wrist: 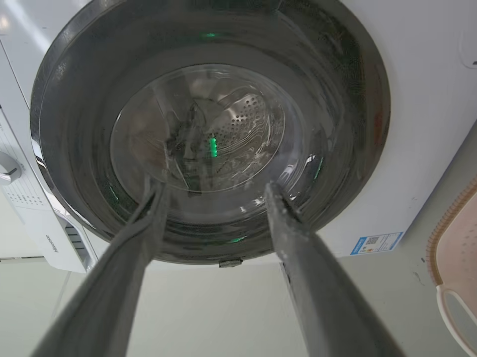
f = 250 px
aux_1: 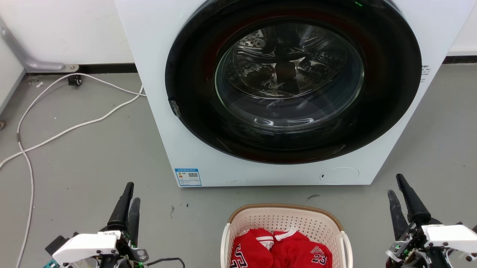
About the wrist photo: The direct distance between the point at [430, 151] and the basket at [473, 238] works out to 163 millimetres.
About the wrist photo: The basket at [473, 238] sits 397 millimetres from the camera.
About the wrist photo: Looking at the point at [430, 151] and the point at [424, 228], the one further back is the point at [424, 228].
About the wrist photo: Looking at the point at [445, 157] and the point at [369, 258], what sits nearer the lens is the point at [445, 157].
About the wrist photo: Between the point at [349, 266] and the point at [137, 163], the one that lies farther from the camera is the point at [349, 266].
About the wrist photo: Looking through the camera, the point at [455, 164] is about 516 millimetres away.
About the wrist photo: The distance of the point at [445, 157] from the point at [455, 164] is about 42 millimetres.
